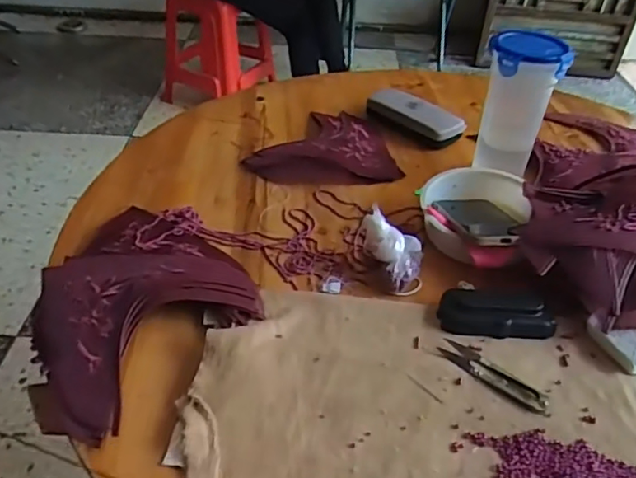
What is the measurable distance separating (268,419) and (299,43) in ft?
6.335

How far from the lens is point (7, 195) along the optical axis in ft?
6.417

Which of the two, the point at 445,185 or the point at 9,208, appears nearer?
the point at 445,185

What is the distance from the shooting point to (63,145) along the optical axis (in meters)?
2.212

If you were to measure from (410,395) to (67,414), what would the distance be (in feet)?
0.954

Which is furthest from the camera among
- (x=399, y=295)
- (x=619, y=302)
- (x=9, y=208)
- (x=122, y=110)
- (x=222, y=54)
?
(x=122, y=110)

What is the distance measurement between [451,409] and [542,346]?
0.408 feet

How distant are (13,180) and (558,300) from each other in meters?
1.984

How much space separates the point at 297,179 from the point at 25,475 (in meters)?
0.916

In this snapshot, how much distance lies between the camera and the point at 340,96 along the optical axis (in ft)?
3.243

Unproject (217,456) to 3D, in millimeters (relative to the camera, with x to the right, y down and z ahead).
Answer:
(-79, 170, 448)

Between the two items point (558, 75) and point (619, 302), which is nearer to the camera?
point (619, 302)

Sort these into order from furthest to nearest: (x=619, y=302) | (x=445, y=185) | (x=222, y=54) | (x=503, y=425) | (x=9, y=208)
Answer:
(x=222, y=54), (x=9, y=208), (x=445, y=185), (x=619, y=302), (x=503, y=425)

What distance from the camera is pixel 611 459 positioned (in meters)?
0.456

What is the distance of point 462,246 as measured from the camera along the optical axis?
24.23 inches

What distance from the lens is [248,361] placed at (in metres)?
0.511

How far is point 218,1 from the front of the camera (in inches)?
84.76

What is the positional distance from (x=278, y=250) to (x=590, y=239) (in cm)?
32.8

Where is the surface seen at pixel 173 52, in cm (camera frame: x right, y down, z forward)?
(-57.7, -74.4, 228.3)

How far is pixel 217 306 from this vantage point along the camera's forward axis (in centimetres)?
56.0

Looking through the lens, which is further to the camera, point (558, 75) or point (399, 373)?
point (558, 75)

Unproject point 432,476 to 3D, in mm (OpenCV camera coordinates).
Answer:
(89, 184, 443)

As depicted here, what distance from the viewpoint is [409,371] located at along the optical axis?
1.685 feet
